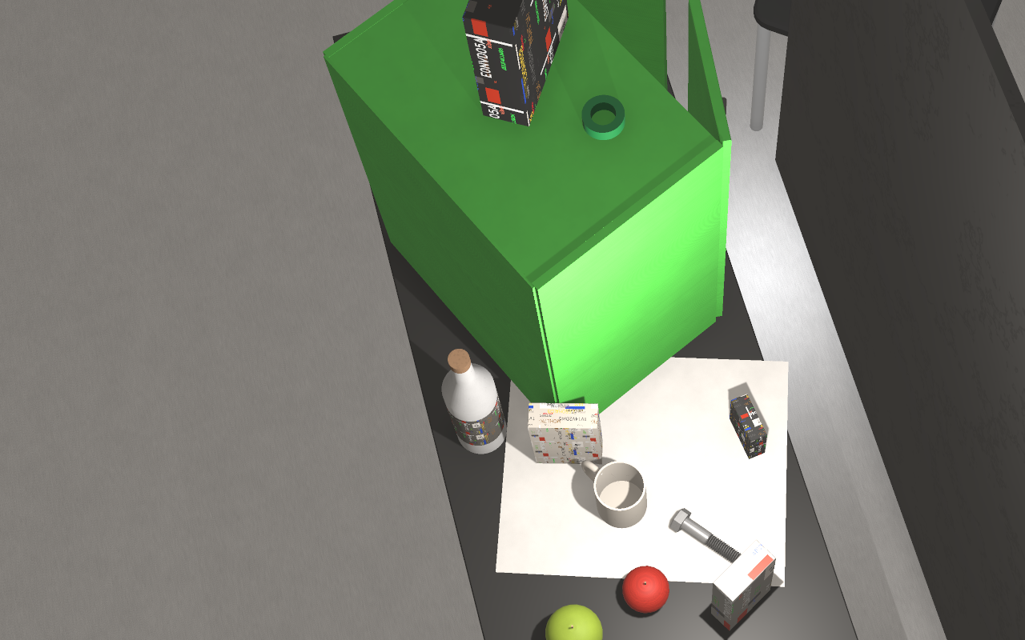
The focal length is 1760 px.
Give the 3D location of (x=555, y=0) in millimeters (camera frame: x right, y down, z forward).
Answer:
(53, -394, 2175)

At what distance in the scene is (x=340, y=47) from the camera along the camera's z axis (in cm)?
228.7

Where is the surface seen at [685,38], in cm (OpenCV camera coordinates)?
(38.9, -63.7, 398.0)

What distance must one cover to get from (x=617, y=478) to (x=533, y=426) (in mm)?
191

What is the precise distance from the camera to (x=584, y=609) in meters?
2.497

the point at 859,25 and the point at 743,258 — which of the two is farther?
the point at 743,258

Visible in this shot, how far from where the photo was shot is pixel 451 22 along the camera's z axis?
7.504ft

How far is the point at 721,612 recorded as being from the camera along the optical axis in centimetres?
247.6

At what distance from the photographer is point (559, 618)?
2.487 meters

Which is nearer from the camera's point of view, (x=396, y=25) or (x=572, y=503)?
(x=396, y=25)

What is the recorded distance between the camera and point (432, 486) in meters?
3.630

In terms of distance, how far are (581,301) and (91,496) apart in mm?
1770

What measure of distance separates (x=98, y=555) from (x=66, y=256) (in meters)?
0.697

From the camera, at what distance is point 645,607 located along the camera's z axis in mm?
2505

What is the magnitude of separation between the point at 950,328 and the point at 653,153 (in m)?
0.804

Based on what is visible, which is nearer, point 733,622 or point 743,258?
point 733,622

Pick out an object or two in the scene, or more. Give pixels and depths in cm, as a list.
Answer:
- mug [618,492]: 261.6 cm
- bottle [473,404]: 248.1 cm

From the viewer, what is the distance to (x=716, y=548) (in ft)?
8.385
